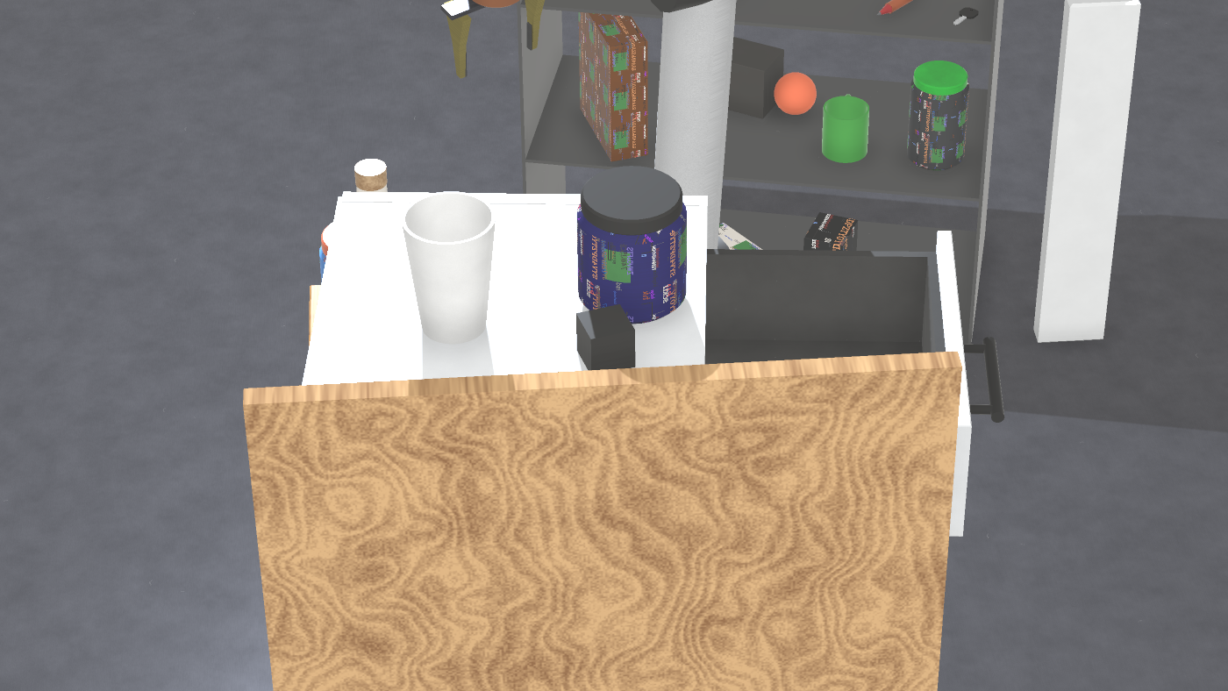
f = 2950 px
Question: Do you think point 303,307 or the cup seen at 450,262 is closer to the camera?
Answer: That would be the cup seen at 450,262.

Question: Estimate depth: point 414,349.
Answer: I'd say 7.8 feet.

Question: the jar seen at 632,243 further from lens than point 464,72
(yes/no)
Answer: No.

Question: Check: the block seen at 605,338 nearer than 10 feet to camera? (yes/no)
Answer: Yes.

